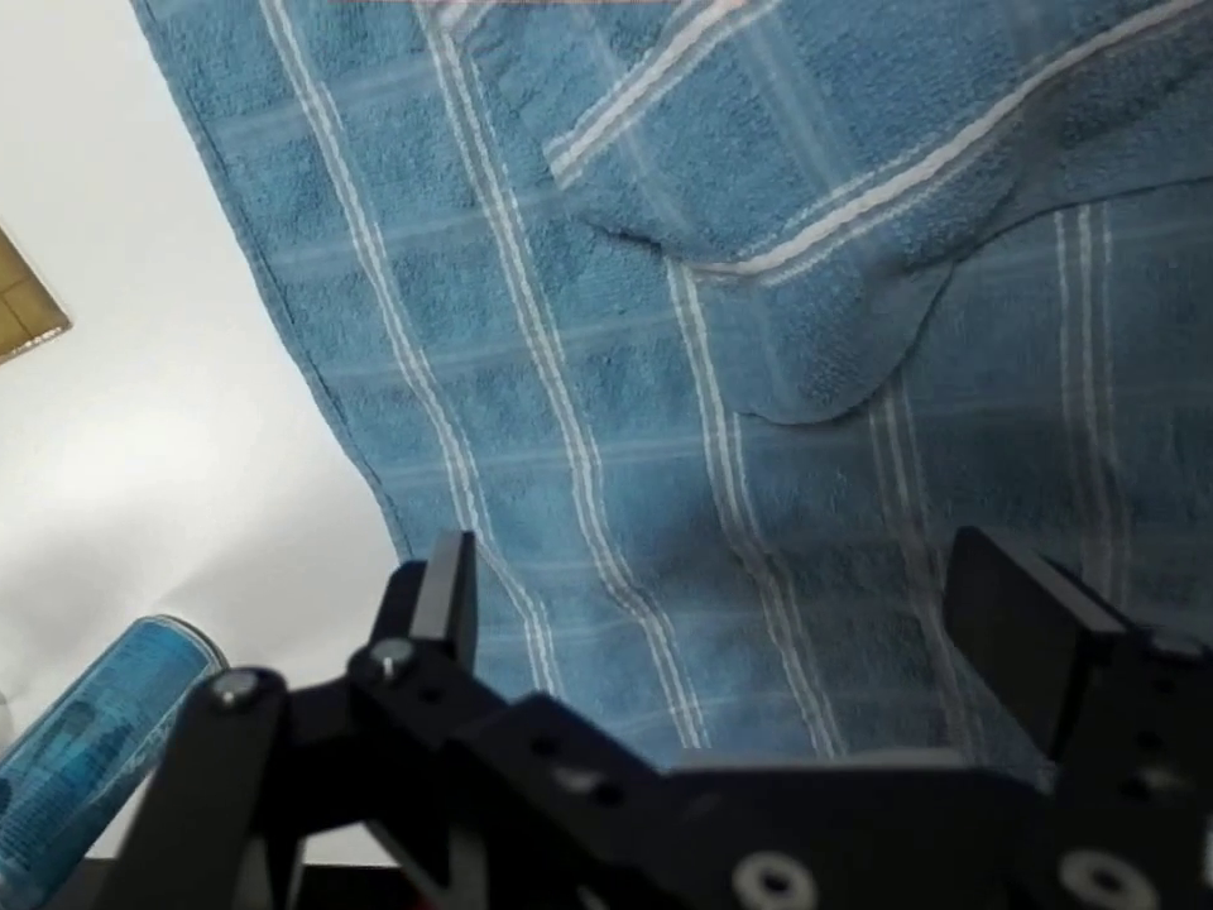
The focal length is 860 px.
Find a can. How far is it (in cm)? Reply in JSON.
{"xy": [13, 836], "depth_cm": 41.3}
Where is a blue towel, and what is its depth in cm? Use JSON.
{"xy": [766, 286], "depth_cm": 25.8}
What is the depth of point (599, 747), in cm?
8.8
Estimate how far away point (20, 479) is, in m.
0.49
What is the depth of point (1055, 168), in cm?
23.9
